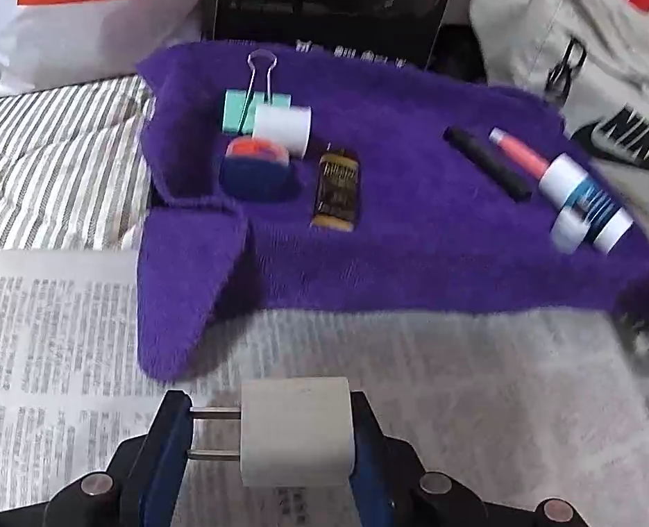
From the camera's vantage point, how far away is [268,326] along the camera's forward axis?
16.8 centimetres

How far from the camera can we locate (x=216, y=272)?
0.137 meters

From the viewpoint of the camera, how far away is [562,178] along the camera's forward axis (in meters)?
0.273

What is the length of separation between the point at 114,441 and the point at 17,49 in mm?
282

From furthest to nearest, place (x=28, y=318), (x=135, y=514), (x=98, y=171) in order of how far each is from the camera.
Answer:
(x=98, y=171), (x=28, y=318), (x=135, y=514)

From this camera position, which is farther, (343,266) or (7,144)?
(7,144)

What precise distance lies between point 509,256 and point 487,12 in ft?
1.107

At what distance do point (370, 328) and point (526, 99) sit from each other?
1.006 ft

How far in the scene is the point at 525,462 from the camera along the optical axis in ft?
0.499

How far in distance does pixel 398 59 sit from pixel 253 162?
0.846ft

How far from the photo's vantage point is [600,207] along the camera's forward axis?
10.09 inches

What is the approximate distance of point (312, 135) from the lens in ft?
0.880

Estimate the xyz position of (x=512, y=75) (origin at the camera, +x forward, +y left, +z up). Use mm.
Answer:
(366, -192, 187)

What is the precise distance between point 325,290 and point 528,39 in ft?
1.122

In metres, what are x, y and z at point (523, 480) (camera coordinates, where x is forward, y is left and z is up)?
(0.146, -0.085, -0.086)

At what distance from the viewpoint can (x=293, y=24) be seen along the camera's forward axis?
33.4cm

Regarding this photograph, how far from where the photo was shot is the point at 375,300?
0.181 metres

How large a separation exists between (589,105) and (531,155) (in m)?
0.105

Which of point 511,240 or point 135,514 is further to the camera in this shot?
point 511,240

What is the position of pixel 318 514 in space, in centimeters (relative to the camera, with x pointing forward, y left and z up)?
(12.2, 0.0, -8.2)

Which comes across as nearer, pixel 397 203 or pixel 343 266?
pixel 343 266

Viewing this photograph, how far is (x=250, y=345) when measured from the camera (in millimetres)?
160

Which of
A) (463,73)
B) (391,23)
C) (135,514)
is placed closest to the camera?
(135,514)
